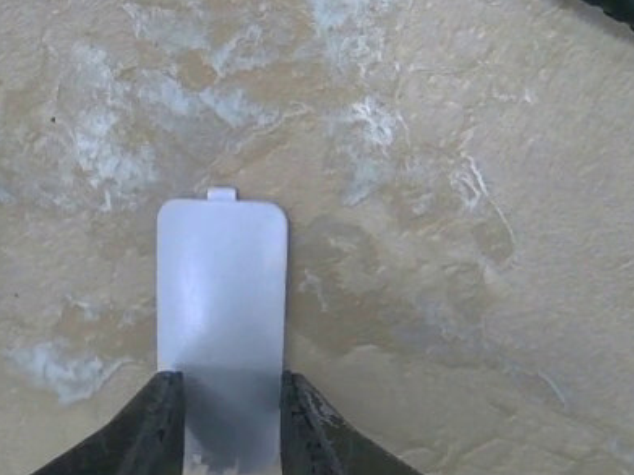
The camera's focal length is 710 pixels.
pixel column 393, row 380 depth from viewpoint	16.0 cm
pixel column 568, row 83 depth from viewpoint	14.5 cm
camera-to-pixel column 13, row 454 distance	16.0 cm
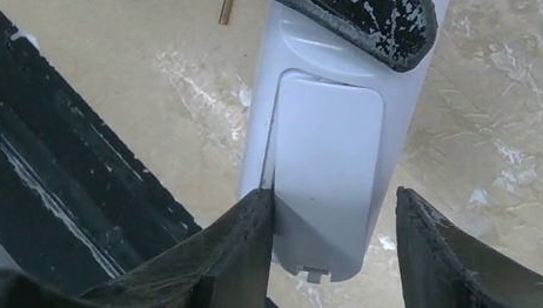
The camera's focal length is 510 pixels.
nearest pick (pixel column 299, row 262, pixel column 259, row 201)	Pixel column 259, row 201
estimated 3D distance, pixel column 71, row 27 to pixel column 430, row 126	21.9 cm
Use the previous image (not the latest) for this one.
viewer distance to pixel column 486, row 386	16.1 cm
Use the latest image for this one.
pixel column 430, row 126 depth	25.6 cm
